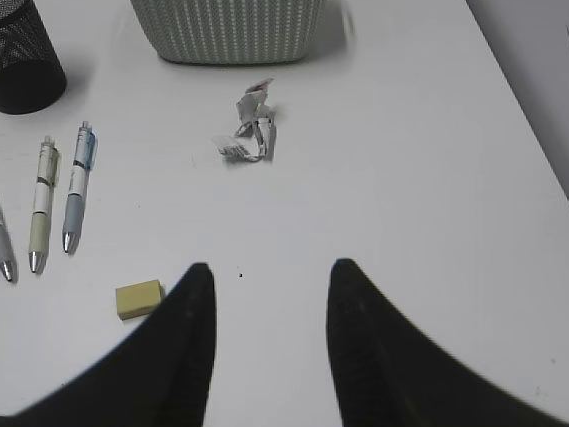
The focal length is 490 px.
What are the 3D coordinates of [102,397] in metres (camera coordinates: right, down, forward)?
(-0.025, 0.025, 0.068)

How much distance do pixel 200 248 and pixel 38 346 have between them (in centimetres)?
13.2

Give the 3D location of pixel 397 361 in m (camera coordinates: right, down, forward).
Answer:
(0.018, 0.023, 0.078)

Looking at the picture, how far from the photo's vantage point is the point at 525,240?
1.310ft

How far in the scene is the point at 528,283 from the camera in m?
0.377

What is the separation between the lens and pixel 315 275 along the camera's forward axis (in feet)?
1.246

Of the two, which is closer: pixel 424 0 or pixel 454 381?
pixel 454 381

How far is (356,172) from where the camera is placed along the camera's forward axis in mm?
439

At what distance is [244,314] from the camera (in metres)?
0.362

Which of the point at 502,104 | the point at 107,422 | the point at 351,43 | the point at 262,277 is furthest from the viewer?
the point at 351,43

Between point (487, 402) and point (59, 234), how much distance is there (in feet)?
1.296

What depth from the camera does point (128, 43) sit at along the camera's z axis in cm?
54.9

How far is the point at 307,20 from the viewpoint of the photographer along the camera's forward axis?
0.482 meters

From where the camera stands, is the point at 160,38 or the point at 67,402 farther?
the point at 160,38

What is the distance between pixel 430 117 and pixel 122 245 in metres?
0.309

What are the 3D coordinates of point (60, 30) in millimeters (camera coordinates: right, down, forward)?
(-259, -212, 563)

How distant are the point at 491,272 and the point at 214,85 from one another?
0.319 m

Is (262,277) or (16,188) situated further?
(16,188)

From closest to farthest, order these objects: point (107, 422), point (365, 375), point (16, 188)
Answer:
1. point (107, 422)
2. point (365, 375)
3. point (16, 188)

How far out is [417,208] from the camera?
16.40 inches

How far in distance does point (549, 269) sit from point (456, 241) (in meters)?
0.070

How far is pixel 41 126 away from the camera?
473mm

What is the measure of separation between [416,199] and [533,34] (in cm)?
24.1
